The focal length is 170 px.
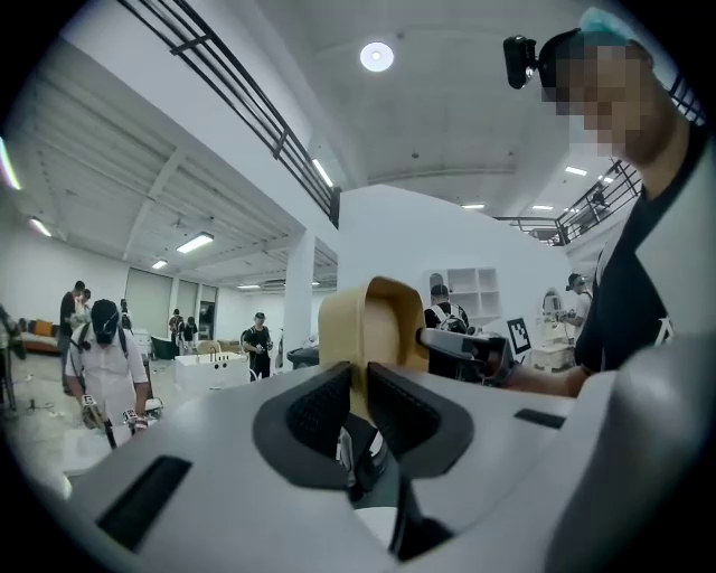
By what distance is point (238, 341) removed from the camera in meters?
5.637

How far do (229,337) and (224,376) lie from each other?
3.379 meters

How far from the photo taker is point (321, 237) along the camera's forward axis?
2.386 metres

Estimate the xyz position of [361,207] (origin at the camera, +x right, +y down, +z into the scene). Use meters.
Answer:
(0.069, -1.435, 3.010)

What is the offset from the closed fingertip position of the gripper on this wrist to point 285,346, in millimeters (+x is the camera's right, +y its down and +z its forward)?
(-808, 638, 1615)

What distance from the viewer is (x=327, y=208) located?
3107 mm

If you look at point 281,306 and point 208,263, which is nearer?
point 208,263

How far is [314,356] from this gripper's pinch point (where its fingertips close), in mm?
1198

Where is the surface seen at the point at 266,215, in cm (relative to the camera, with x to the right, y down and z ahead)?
(-129.4, -97.3, 213.2)

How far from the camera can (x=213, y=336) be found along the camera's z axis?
5156 millimetres

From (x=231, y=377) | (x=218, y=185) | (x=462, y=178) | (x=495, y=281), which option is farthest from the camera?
(x=462, y=178)

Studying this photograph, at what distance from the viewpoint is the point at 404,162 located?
4.826 m

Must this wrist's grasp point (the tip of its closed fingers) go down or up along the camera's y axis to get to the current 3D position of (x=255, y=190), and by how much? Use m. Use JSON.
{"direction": "up", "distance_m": 0.901}

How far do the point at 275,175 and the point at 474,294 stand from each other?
277.1cm

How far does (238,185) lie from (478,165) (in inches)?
274.21

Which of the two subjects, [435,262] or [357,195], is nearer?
[435,262]

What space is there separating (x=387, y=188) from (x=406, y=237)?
1166mm

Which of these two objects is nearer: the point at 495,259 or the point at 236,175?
the point at 236,175

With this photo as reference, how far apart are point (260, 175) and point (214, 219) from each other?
1.478m

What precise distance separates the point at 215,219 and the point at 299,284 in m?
1.778

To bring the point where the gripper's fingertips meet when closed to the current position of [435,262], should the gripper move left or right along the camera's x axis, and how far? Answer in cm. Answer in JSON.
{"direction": "right", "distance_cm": 115.2}

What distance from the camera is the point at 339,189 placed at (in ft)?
11.329

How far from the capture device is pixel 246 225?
7.631ft

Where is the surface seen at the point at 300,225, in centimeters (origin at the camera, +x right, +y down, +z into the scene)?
(-70.2, -71.2, 193.5)

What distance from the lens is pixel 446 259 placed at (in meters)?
2.355

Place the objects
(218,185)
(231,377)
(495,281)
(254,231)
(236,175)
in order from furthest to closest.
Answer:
(231,377)
(254,231)
(495,281)
(218,185)
(236,175)

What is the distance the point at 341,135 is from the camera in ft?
11.298
